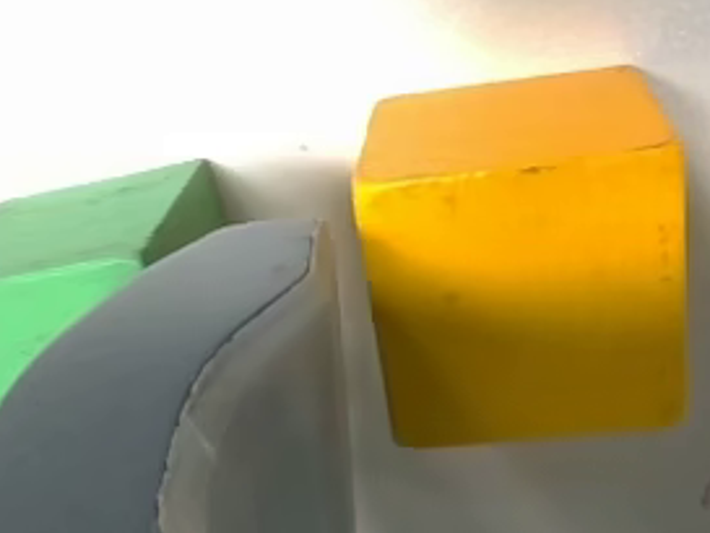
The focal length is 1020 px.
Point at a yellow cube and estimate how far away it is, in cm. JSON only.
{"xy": [518, 206], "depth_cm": 12.5}
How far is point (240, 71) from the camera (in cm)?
16.1
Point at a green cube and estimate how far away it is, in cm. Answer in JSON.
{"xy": [32, 263], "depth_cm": 14.0}
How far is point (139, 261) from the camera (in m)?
0.134
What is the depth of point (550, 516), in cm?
19.5
